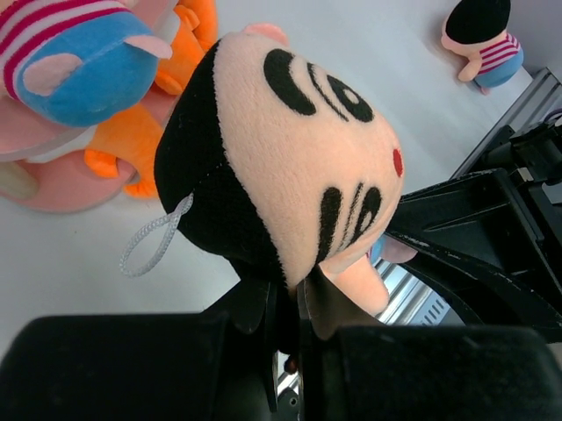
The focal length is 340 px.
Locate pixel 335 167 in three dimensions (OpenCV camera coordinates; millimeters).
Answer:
(15, -13, 101)

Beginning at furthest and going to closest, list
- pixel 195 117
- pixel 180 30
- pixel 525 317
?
pixel 180 30 > pixel 525 317 > pixel 195 117

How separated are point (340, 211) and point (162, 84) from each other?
37.4 cm

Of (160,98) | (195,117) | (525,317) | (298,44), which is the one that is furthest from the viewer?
(298,44)

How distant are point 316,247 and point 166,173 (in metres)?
0.054

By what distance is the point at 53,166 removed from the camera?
38.3 cm

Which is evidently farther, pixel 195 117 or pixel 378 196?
pixel 378 196

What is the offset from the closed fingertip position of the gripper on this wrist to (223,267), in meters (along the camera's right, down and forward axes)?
(-0.081, 0.055, 0.296)

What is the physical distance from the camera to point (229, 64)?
0.317 feet

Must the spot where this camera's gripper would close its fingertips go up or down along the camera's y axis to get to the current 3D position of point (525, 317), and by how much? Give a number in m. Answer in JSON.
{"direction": "down", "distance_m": 0.038}

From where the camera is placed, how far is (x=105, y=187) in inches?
15.72

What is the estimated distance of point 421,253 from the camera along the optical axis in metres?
0.214

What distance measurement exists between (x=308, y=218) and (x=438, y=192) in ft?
0.482

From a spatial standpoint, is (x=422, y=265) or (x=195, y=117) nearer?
(x=195, y=117)

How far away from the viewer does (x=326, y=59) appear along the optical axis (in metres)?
0.565

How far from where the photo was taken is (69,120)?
20.8 cm

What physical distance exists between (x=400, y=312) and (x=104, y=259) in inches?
16.16

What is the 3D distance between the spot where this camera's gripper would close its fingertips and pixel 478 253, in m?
0.124

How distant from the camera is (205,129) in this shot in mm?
96

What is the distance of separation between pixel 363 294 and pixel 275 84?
120 mm

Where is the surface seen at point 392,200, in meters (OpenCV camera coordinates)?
(0.041, -0.004, 0.131)

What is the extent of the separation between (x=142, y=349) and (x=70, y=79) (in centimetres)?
20.7

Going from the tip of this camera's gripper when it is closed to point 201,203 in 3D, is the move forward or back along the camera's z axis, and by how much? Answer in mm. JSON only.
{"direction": "back", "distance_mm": 45}

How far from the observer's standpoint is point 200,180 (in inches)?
3.97

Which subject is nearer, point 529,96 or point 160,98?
point 160,98

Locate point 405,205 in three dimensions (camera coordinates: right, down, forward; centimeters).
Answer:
(7.4, -0.3, 21.2)

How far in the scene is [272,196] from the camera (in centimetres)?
9.4
